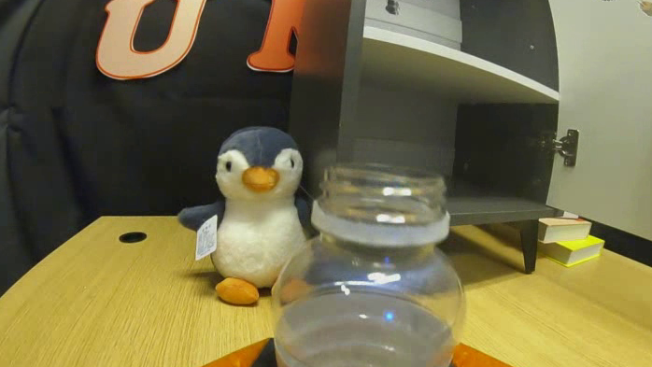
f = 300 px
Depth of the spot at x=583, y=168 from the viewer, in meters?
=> approx. 0.304 m
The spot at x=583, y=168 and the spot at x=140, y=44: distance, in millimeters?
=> approx. 936 mm
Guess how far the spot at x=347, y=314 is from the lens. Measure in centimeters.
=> approx. 7.5 cm
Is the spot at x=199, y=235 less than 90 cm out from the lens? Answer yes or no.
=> yes
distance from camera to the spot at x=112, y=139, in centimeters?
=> approx. 59.8 cm
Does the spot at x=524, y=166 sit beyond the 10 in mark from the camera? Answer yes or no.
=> yes
